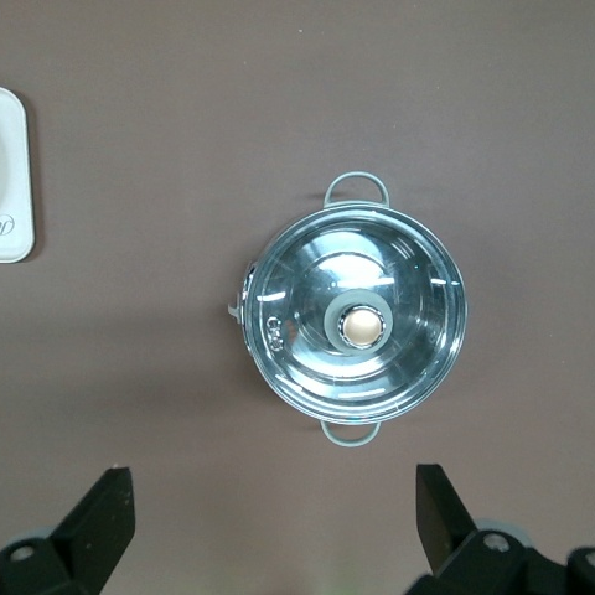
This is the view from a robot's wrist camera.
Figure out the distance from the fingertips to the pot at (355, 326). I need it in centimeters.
roughly 31.0 centimeters
